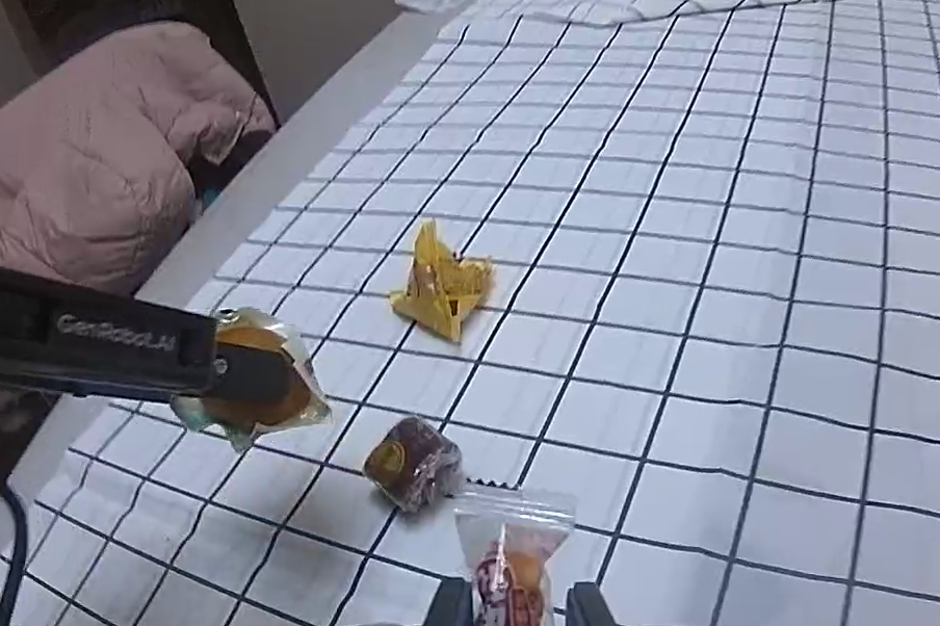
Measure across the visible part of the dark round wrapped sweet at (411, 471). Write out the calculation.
Real size: about 3.6 cm
Endpoints: (386, 498), (445, 437)
Apparent size = sqrt((445 - 386)^2 + (498 - 437)^2) = 85 px
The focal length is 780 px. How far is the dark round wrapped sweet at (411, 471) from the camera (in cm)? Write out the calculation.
Distance = focal length * real size / apparent size = 780 * 3.6 / 85 = 33.0 cm
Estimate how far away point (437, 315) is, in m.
0.388
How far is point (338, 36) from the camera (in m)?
1.167
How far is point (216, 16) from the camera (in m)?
2.328
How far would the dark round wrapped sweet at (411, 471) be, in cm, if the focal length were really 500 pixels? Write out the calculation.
Distance = focal length * real size / apparent size = 500 * 3.6 / 85 = 21.2 cm
